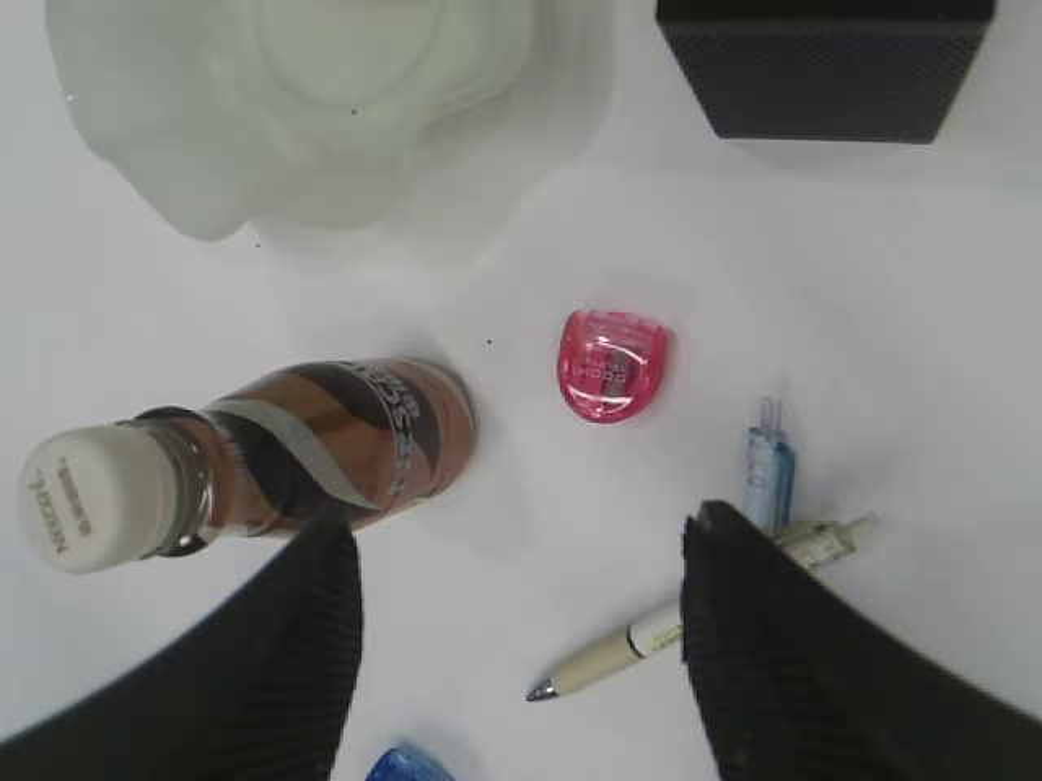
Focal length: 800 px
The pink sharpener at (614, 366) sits 28.0 cm from the camera.
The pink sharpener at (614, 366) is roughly 3.7 cm across.
